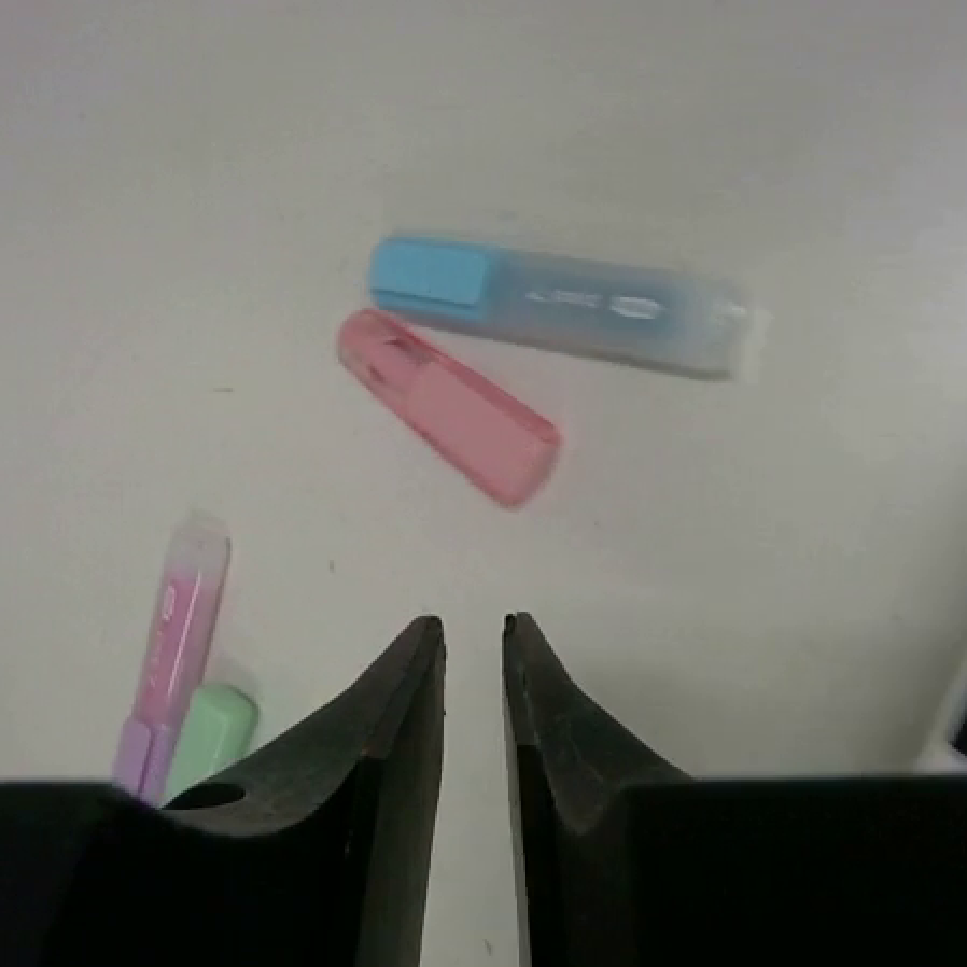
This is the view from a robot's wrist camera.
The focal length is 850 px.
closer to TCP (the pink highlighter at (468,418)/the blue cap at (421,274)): the pink highlighter
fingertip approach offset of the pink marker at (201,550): 112 millimeters
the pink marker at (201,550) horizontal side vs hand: left
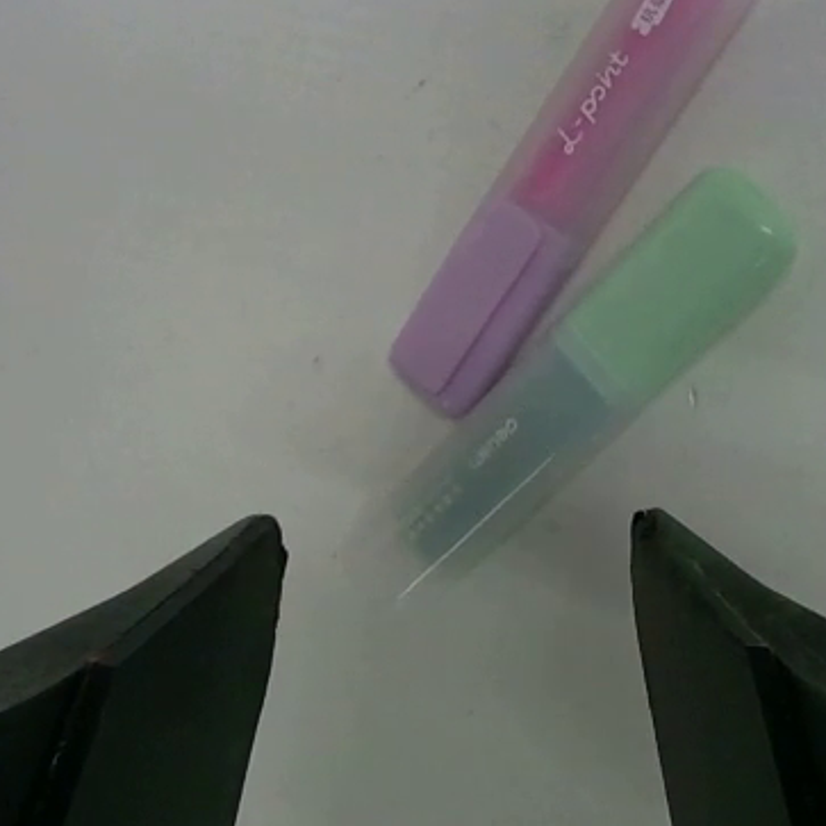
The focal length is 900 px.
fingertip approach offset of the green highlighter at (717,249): 44 millimeters
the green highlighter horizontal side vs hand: right
